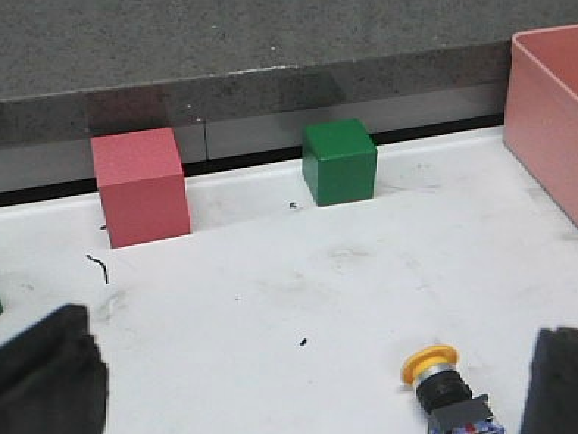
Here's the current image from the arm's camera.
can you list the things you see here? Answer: red block, green block, pinkish-red bin, yellow-topped button, white surface, grey ledge
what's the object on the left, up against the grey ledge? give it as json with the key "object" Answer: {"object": "red block"}
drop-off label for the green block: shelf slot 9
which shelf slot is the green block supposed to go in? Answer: the green block should go in shelf slot 9.
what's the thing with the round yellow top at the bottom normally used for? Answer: it looks like a push button switch, which is pressed to turn something on or off or to stop a machine.
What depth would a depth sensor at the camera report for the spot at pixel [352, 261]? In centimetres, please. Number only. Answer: 53.7
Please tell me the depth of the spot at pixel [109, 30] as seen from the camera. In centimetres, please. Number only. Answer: 60.2
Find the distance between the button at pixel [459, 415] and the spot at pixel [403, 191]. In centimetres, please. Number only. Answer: 23.0
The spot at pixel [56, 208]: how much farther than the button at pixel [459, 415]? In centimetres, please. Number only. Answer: 17.3
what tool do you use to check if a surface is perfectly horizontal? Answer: a spirit level
